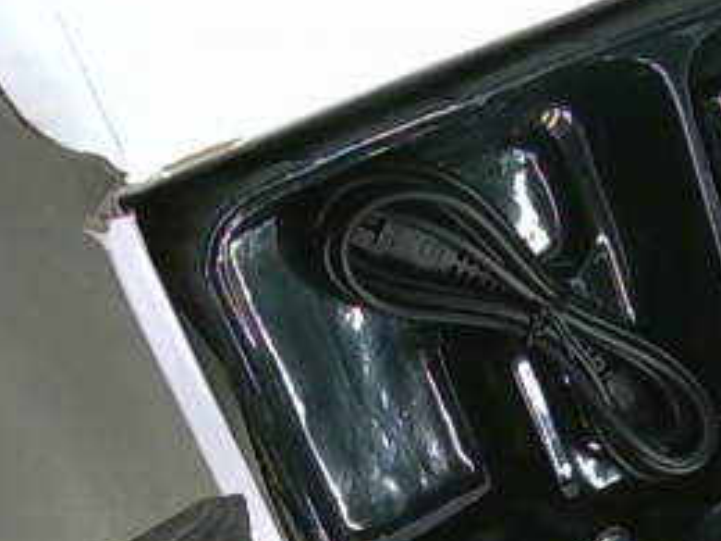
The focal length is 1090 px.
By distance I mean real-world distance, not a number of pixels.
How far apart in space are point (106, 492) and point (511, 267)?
10.3cm

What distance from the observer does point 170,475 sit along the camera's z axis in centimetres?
25.1

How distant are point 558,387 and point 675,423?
31mm

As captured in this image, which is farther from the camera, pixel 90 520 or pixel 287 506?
pixel 90 520

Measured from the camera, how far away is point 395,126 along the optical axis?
0.208 meters

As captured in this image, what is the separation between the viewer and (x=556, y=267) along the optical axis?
26.2cm

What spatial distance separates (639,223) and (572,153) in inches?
0.88

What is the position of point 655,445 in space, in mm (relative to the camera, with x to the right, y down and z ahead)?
(69, 41, 245)

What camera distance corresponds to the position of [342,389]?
9.89 inches

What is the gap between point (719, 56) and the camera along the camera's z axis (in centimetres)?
23.2

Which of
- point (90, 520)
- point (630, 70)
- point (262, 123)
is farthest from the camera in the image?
point (90, 520)

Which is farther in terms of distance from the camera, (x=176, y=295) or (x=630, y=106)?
(x=630, y=106)

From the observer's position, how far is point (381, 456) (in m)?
0.254

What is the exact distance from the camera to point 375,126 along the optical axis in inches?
8.19

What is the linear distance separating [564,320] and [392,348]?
0.041m

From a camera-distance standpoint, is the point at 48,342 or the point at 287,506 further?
the point at 48,342

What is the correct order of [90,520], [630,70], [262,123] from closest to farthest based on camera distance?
[262,123] < [630,70] < [90,520]

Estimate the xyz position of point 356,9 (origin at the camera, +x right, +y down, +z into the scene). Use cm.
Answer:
(0.0, -4.4, 19.3)

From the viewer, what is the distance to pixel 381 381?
254mm

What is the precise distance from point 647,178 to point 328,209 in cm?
7.1

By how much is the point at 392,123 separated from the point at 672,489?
0.109 meters

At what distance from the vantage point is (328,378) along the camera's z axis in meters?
0.250

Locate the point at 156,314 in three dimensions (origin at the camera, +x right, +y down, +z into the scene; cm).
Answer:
(-3.4, 0.8, 19.0)
